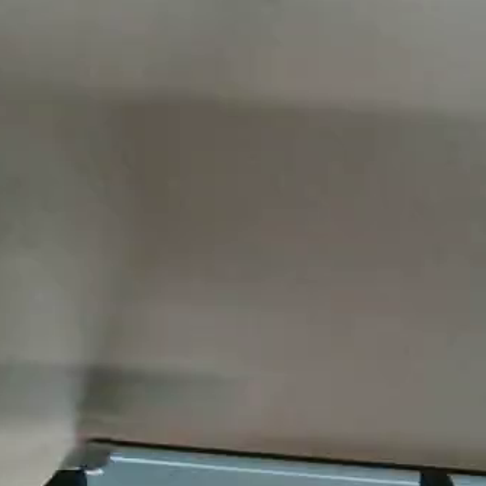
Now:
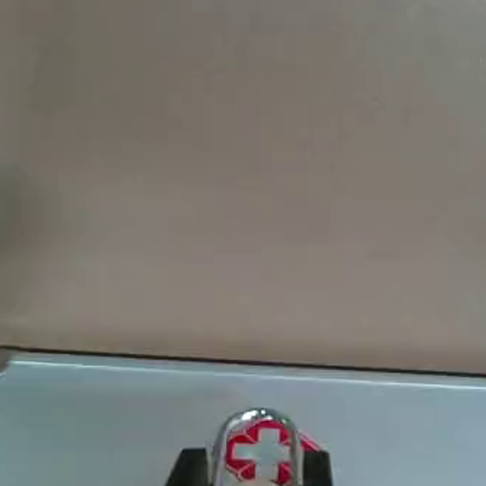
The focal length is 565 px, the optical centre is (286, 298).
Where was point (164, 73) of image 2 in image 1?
[264, 226]
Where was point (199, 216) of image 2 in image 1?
[285, 339]
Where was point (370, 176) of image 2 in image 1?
[440, 310]
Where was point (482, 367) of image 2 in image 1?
out of view
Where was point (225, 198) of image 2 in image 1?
[309, 325]
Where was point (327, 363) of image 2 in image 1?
[390, 462]
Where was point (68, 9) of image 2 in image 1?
[186, 175]
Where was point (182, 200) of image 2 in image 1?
[270, 326]
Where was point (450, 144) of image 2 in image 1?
out of view
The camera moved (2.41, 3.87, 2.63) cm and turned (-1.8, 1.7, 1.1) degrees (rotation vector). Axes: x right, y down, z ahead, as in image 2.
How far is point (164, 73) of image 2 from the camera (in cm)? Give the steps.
Match in image 1: (264, 226)
Lens distortion: small
Without the rotation = (264, 226) rotated by (1.8, -1.7, -1.1) degrees = (245, 208)
Disparity in y = 208 - 73 = 135 px
Pixels from centre = 208 - 298 = -90 px
Depth = (focal length * move down - pixels from centre * move ahead) / disparity = (565 * 3.87 - (-90) * 2.63) / 135 = (2186.55 - (-236.7)) / 135 = 2423.25 / 135 = 17.9 cm
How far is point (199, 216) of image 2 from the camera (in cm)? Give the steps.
Match in image 1: (285, 339)
Lens distortion: small
Without the rotation = (285, 339) rotated by (1.8, -1.7, -1.1) degrees = (269, 321)
Disparity in y = 321 - 216 = 105 px
Pixels from centre = 321 - 298 = 23 px
Depth = (focal length * move down - pixels from centre * move ahead) / disparity = (565 * 3.87 - 23 * 2.63) / 105 = (2186.55 - 60.49) / 105 = 2126.06 / 105 = 20.2 cm
